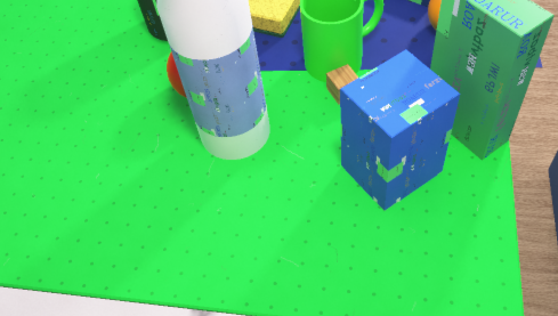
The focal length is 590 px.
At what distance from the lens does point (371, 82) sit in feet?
1.674

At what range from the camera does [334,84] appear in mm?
637

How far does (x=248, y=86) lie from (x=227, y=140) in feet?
0.240

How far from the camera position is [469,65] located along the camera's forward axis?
0.530 m

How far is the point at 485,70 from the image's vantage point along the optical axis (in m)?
0.515

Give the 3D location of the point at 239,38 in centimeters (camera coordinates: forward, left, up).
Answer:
(50.1, 3.4, 10.1)

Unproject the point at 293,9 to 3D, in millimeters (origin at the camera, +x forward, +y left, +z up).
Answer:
(728, -18, 183)

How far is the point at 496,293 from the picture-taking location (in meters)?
0.518

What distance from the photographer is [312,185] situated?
0.599 meters

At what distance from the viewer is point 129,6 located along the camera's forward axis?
2.572 ft

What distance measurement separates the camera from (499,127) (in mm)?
562
